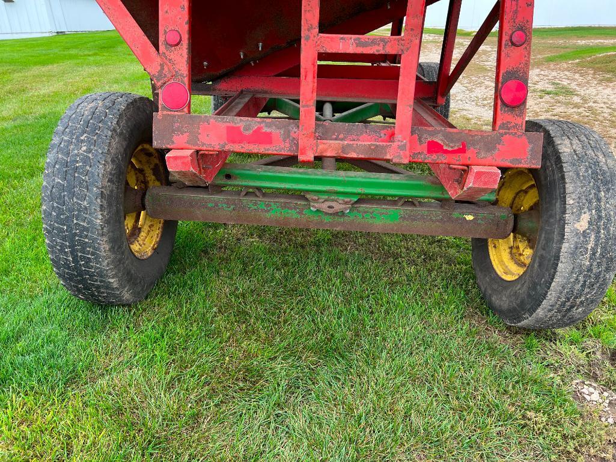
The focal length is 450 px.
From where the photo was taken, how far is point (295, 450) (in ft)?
6.26

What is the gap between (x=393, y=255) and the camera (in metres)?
3.46

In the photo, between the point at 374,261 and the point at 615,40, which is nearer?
the point at 374,261

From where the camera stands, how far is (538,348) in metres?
2.53

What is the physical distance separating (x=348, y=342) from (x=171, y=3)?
192 cm

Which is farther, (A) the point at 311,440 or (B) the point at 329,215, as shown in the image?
(B) the point at 329,215

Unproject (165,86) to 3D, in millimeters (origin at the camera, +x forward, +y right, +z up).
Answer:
(2117, -673, 681)

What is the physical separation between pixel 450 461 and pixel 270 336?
3.64 ft

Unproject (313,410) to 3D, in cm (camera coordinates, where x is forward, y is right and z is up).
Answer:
(210, 3, -84)

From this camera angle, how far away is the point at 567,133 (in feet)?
7.93

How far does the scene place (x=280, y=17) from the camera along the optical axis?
311 cm

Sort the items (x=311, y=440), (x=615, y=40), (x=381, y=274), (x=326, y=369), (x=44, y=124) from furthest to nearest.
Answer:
(x=615, y=40) → (x=44, y=124) → (x=381, y=274) → (x=326, y=369) → (x=311, y=440)

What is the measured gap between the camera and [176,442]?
1.92 m

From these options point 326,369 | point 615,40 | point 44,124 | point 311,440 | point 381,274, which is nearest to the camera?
point 311,440

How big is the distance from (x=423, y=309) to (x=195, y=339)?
1.38 metres

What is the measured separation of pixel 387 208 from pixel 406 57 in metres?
0.88

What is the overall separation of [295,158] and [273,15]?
3.42 ft

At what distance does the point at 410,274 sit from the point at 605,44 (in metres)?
21.9

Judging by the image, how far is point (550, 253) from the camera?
2.30 m

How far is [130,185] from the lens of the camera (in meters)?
2.87

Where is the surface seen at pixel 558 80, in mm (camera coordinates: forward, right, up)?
(12062, 6728, 4044)

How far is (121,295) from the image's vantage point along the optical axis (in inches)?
98.5

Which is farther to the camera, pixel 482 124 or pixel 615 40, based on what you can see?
pixel 615 40
